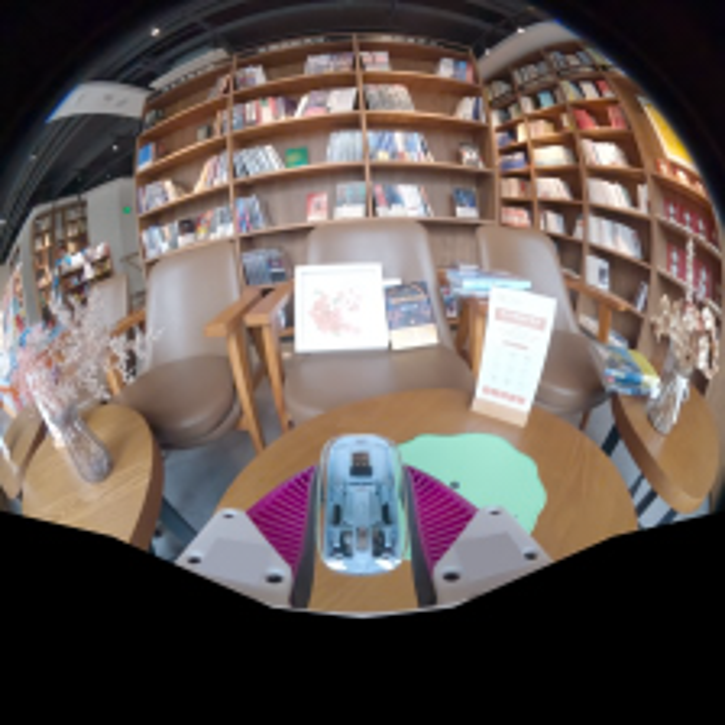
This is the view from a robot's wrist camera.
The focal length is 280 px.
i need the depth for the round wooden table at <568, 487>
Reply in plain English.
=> About 29.3 centimetres from the camera.
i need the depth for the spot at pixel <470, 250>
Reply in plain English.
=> About 206.0 centimetres from the camera.
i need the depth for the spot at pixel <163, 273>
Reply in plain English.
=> About 89.6 centimetres from the camera.
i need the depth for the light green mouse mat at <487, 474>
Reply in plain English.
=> About 34.5 centimetres from the camera.
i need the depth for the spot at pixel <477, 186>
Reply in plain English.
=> About 176.4 centimetres from the camera.
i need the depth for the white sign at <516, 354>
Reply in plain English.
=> About 39.7 centimetres from the camera.
